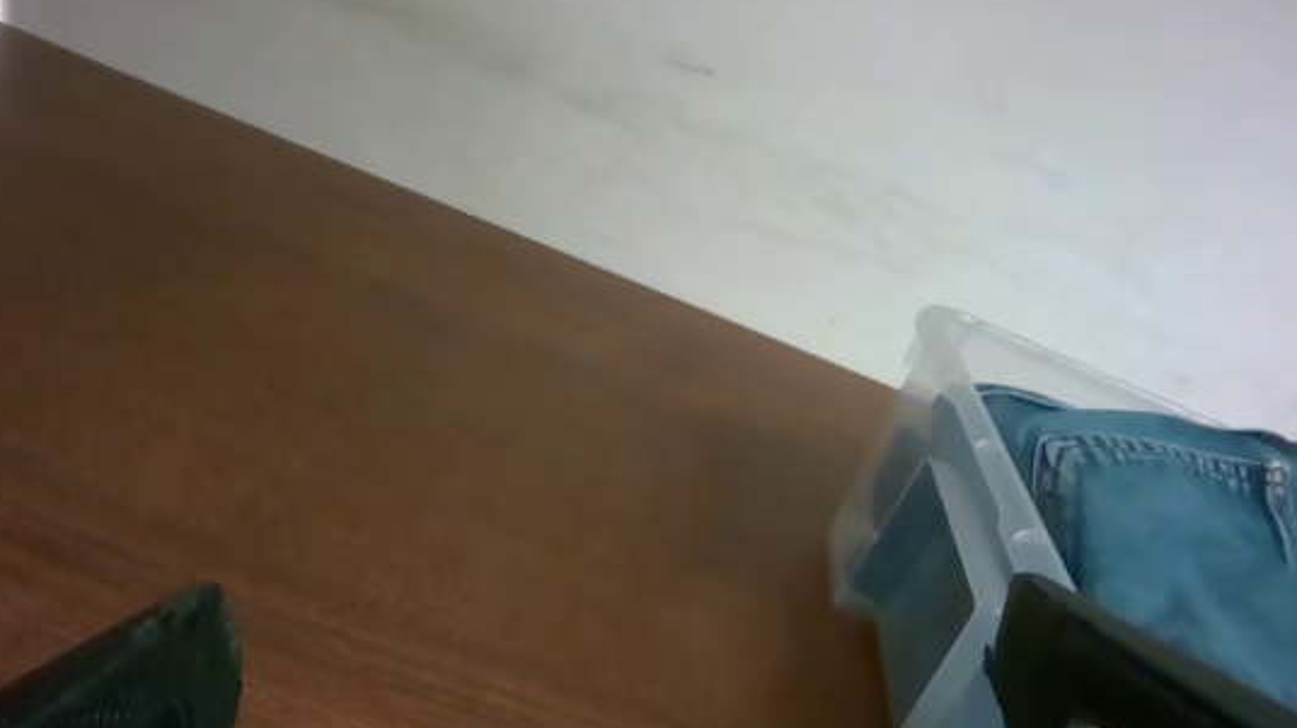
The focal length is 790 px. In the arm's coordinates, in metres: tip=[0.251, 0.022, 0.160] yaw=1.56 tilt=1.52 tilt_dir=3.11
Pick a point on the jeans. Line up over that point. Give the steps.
Jeans: pixel (1220, 530)
Going straight down, the gripper lands: below the image
Offset right in the image ≈ 0.271 m
Offset up in the image ≈ 0.169 m
Image right, in the arm's axes = (cos(yaw), sin(yaw)) = (cos(1.56), sin(1.56)) = (0.011, 1.000)
Image up, in the arm's axes = (-sin(yaw), cos(yaw)) = (-1.000, 0.011)
Move = offset right · image right + offset up · image up = 0.271 · (0.011, 1.000) + 0.169 · (-1.000, 0.011) = (-0.166, 0.273) m
Target = tip + move = (0.251, 0.022) + (-0.166, 0.273) = (0.085, 0.295) m
Distance to move = √((-0.166)² + 0.273²) = 0.320 m
Lined up already (within 0.02 m)? 0.320 ≥ 0.02, so no
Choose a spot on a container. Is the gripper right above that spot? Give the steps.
Container: pixel (903, 538)
Going straight down, the gripper lands: below the image
Offset right in the image ≈ 0.192 m
Offset up in the image ≈ 0.217 m
Image right, in the arm's axes = (cos(yaw), sin(yaw)) = (cos(1.56), sin(1.56)) = (0.011, 1.000)
Image up, in the arm's axes = (-sin(yaw), cos(yaw)) = (-1.000, 0.011)
Move = offset right · image right + offset up · image up = 0.192 · (0.011, 1.000) + 0.217 · (-1.000, 0.011) = (-0.215, 0.194) m
Target = tip + move = (0.251, 0.022) + (-0.215, 0.194) = (0.036, 0.216) m
Distance to move = √((-0.215)² + 0.194²) = 0.290 m
Lined up (within 0.02 m)? 0.290 ≥ 0.02, so no
